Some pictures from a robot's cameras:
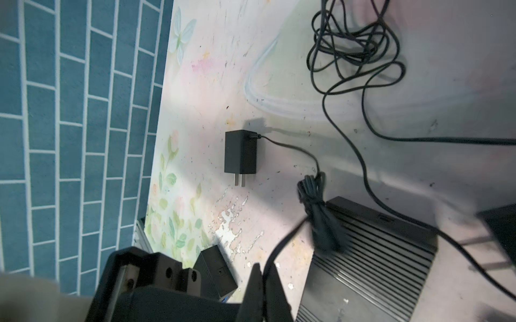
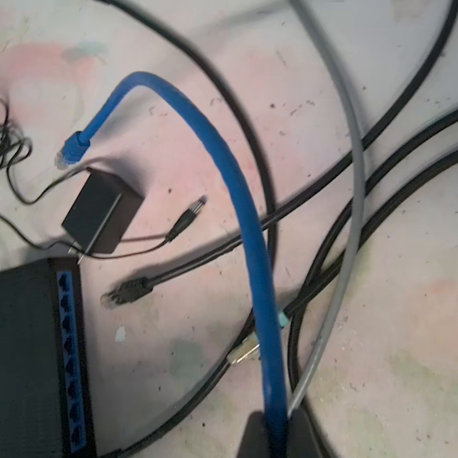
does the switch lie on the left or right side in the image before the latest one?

right

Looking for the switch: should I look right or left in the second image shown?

left

